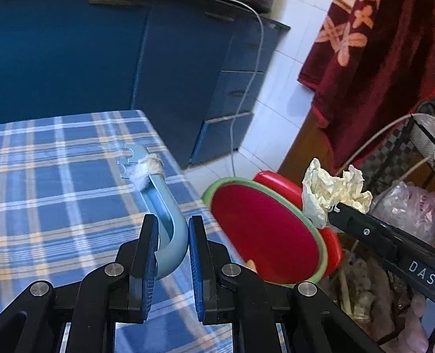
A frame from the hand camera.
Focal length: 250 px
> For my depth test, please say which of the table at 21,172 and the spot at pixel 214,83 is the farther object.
The spot at pixel 214,83.
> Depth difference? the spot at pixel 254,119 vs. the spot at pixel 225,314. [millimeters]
Roughly 1290 millimetres.
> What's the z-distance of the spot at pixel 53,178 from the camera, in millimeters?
Roughly 256 millimetres.
